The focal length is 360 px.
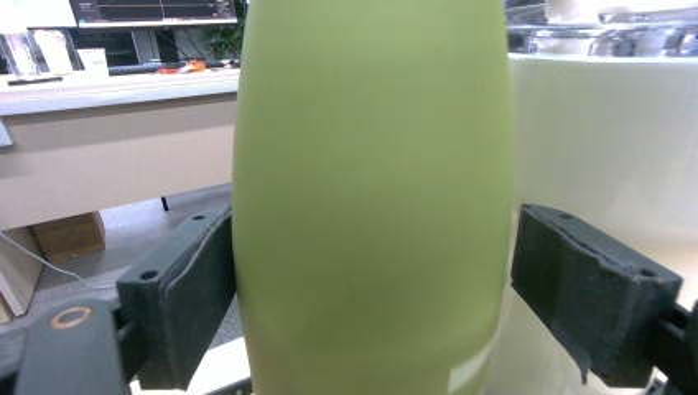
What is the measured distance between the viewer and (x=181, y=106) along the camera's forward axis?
122.7 cm

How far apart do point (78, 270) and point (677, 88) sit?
1850 millimetres

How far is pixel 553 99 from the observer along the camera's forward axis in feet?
0.337

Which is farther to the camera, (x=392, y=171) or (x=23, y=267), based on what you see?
(x=23, y=267)

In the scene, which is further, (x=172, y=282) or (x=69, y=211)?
(x=69, y=211)

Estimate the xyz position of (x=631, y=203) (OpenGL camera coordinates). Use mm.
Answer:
(81, -2, -102)

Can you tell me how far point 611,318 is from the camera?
0.224 ft

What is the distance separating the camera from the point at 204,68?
134.8cm

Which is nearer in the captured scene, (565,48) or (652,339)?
(652,339)

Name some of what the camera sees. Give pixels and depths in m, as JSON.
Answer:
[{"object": "green bottle", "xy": [371, 204], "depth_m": 0.058}]

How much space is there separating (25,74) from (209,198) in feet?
3.324

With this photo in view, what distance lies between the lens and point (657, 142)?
94mm

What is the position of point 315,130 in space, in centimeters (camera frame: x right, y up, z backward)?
(-0.5, 1.1, -5.7)

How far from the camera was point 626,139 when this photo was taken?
96mm

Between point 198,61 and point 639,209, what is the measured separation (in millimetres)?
1542

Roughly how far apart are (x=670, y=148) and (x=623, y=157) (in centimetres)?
1.0

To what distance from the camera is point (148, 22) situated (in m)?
1.398

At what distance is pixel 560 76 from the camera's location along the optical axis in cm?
9.9
